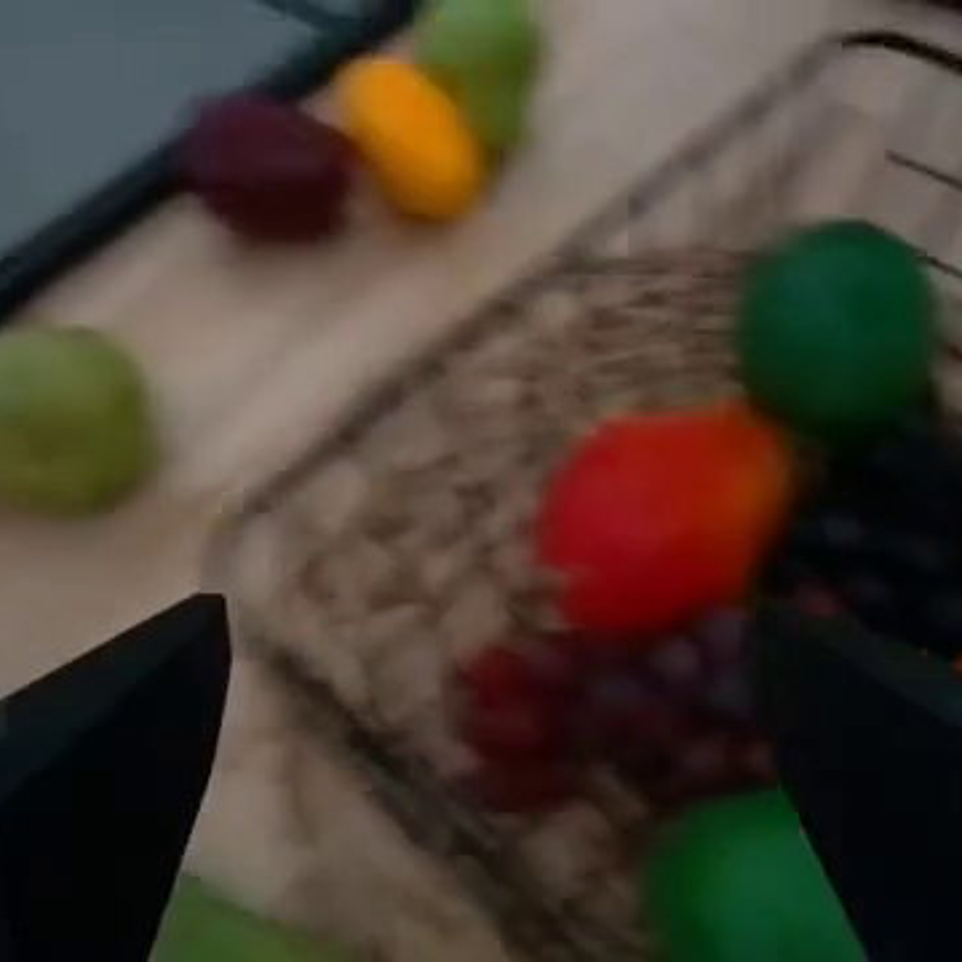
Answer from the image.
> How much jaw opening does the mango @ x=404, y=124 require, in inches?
2.0 in
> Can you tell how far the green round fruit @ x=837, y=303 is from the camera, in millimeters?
275 mm
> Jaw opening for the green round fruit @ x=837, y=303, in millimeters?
61 mm
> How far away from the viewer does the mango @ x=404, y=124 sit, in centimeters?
41.3 cm
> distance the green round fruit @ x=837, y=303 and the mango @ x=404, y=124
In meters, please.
0.228 m
